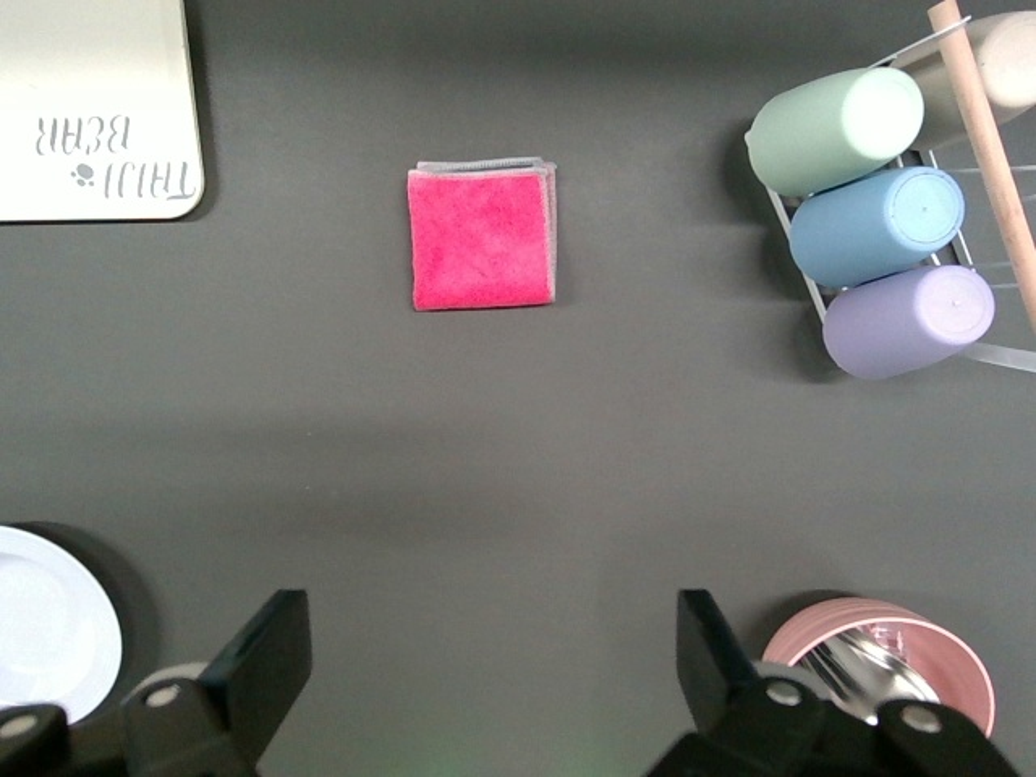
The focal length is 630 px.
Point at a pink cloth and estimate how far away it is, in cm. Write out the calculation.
Position in the image: (483, 217)
Edges: (480, 163), (487, 307)
Size in the image = √((487 − 480)² + (307 − 163)²) = 144 px
True size ≈ 11.8 cm
Distance = focal length × true size ÷ size in the image = 630 × 11.8 ÷ 144 = 51.6 cm
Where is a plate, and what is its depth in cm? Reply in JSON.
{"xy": [59, 635], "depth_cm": 60.9}
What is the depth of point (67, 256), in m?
0.545
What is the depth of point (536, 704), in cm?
63.0
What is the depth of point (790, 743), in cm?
9.3
